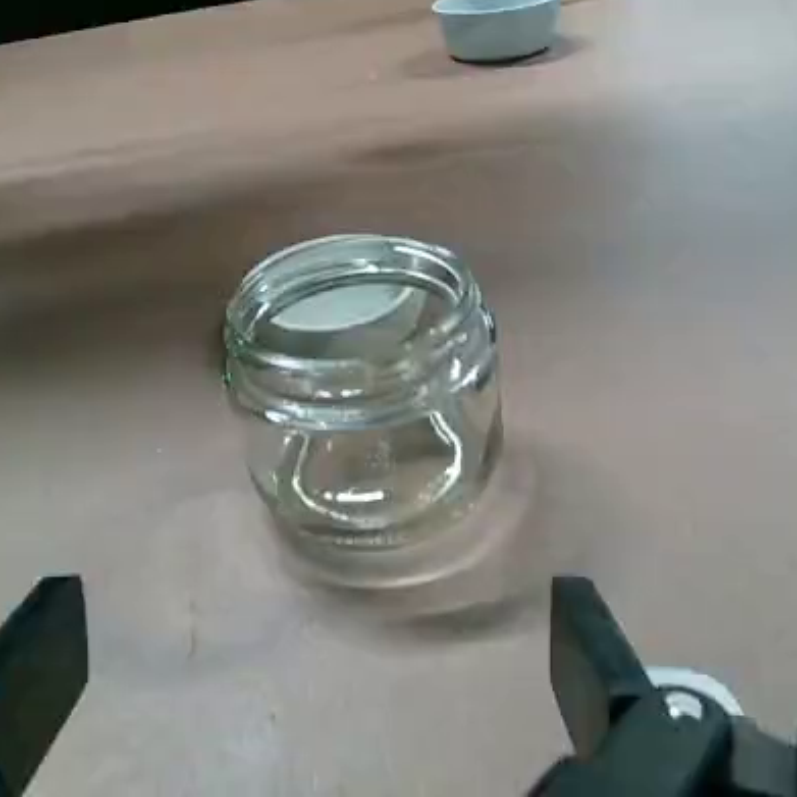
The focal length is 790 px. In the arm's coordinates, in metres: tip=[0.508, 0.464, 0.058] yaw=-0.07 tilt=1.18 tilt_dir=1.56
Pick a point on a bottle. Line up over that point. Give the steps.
Bottle: at (361, 402)
Spot straight below the gripper: (366, 755)
Offset right in the image ≈ 0.004 m
Offset up in the image ≈ 0.082 m
Image right, in the arm's axes = (cos(yaw), sin(yaw)) = (cos(-0.07), sin(-0.07)) = (0.998, -0.070)
Image up, in the arm's axes = (-sin(yaw), cos(yaw)) = (0.070, 0.998)
Move = offset right × image right + offset up × image up = 0.004 × (0.998, -0.070) + 0.082 × (0.070, 0.998) = (0.010, 0.082) m
Goal = tip + move = (0.508, 0.464) + (0.010, 0.082) = (0.518, 0.546) m
Distance to move = √(0.010² + 0.082²) = 0.083 m
Lined up before moving (within 0.02 m)? 0.083 ≥ 0.02, so no
